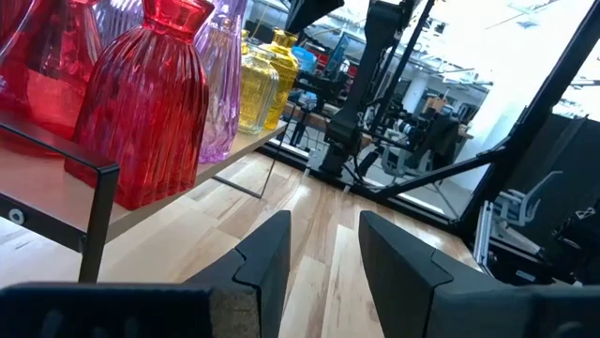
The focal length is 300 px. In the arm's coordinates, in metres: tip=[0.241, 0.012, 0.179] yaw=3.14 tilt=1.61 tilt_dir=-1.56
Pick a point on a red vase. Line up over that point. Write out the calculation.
Red vase: at (141, 122)
Spot straight below the gripper: below the image
Error right in the image ≈ -0.096 m
Error up in the image ≈ 0.055 m
Image right, in the arm's axes = (cos(yaw), sin(yaw)) = (cos(3.14), sin(3.14)) = (-1.000, 0.002)
Image up, in the arm's axes = (-sin(yaw), cos(yaw)) = (-0.002, -1.000)
Move = error right * image right + error up * image up = -0.096 * (-1.000, 0.002) + 0.055 * (-0.002, -1.000) = (0.096, -0.055) m
Goal = tip + move = (0.241, 0.012) + (0.096, -0.055) = (0.337, -0.043) m
Distance to move = sqrt(0.096^2 + (-0.055)^2) = 0.111 m
Lined up before moving (within 0.02 m)? 0.111 >= 0.02, so no
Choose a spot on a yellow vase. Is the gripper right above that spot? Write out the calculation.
Yellow vase: at (284, 62)
Spot straight below the gripper: below the image
Error right in the image ≈ -0.054 m
Error up in the image ≈ 0.316 m
Image right, in the arm's axes = (cos(yaw), sin(yaw)) = (cos(3.14), sin(3.14)) = (-1.000, 0.002)
Image up, in the arm's axes = (-sin(yaw), cos(yaw)) = (-0.002, -1.000)
Move = error right * image right + error up * image up = -0.054 * (-1.000, 0.002) + 0.316 * (-0.002, -1.000) = (0.053, -0.316) m
Goal = tip + move = (0.241, 0.012) + (0.053, -0.316) = (0.294, -0.304) m
Distance to move = sqrt(0.053^2 + (-0.316)^2) = 0.320 m
Lined up (within 0.02 m)? 0.320 >= 0.02, so no
